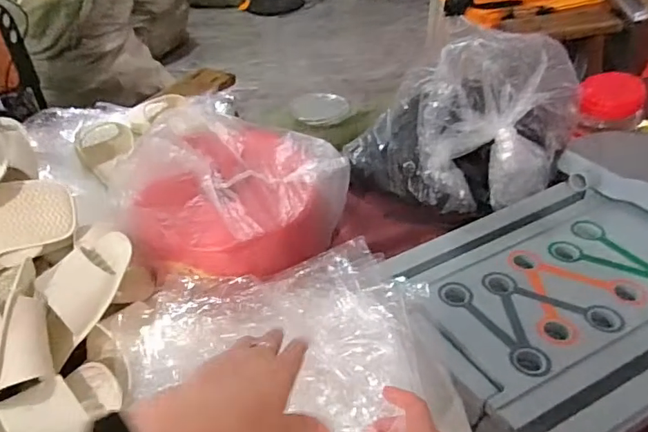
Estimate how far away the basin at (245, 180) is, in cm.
69.5
